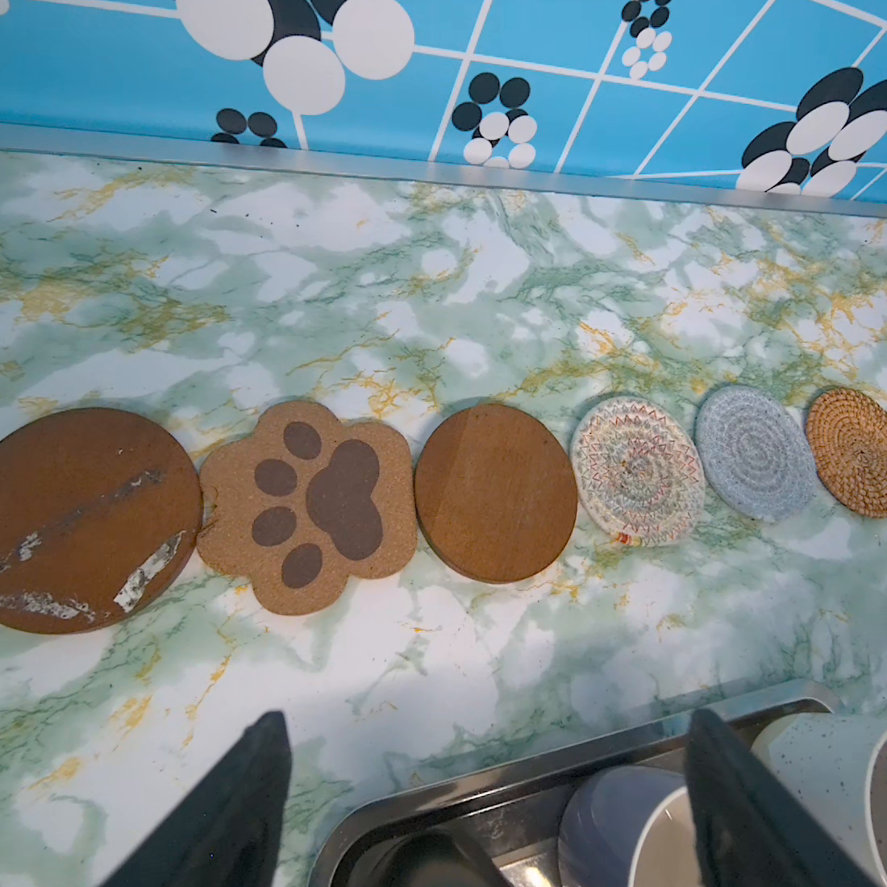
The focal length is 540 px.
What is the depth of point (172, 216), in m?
0.363
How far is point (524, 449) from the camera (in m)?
0.367
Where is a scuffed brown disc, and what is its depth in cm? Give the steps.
Location: (77, 510)
Endpoints: (20, 429), (128, 615)
Size in pixels = sqrt((128 - 20)^2 + (615 - 429)^2) = 215 px
Real size ≈ 11.2 cm
Depth = focal length * real size / size in pixels = 540 * 11.2 / 215 = 28.1 cm
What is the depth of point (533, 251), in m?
0.440
